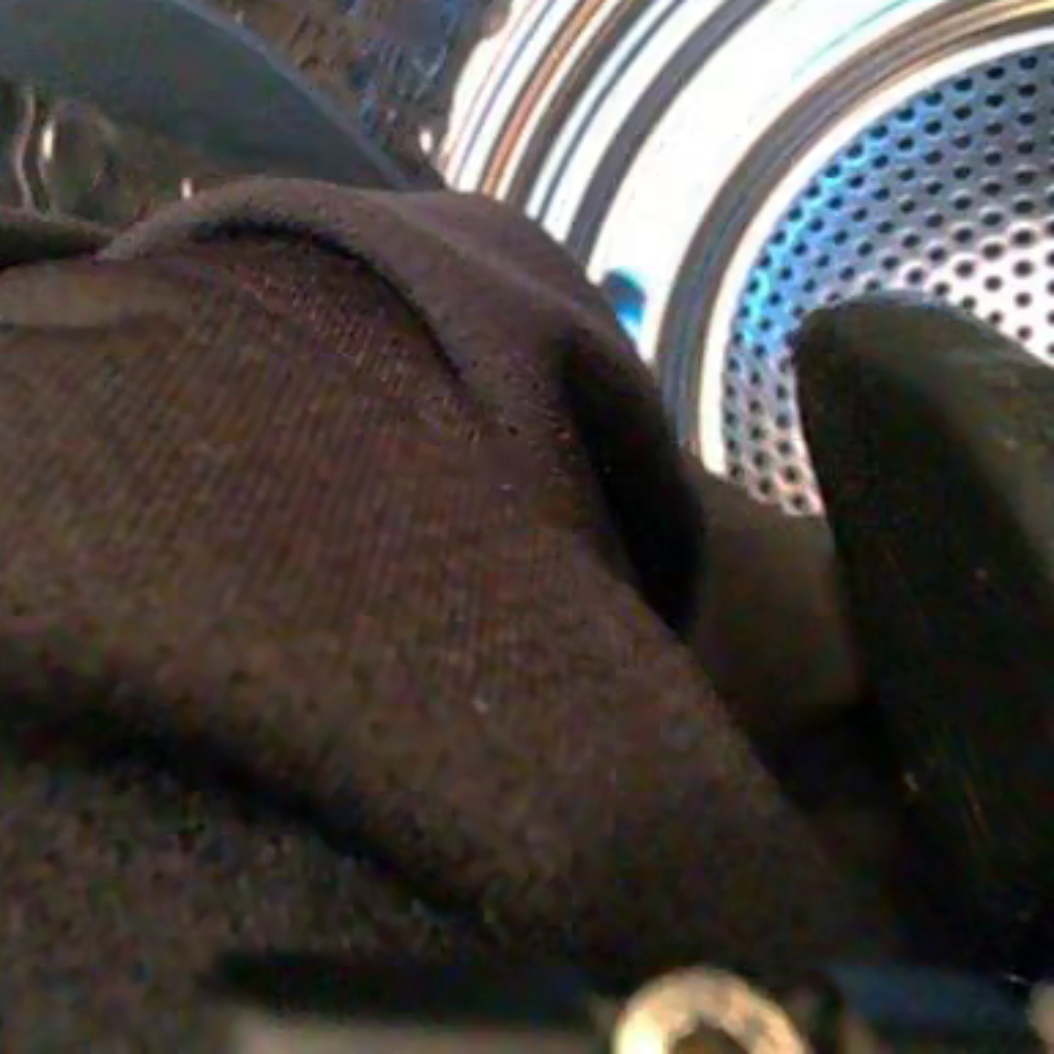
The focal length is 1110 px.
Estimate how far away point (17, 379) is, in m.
0.06
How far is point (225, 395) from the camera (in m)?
0.06
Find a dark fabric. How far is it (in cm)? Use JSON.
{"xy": [187, 589], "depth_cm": 5.7}
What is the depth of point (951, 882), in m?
0.07
